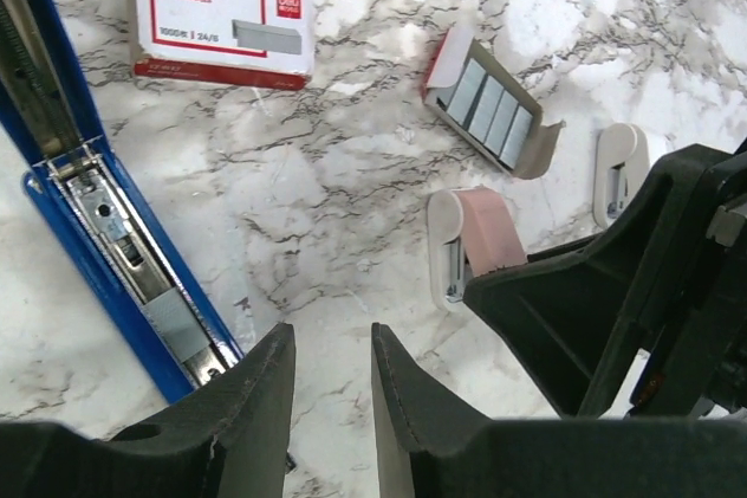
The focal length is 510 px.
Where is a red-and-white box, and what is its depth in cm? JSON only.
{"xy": [221, 30], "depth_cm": 18.9}
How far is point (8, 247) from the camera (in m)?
0.175
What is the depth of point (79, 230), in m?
0.160
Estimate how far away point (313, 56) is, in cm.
22.6
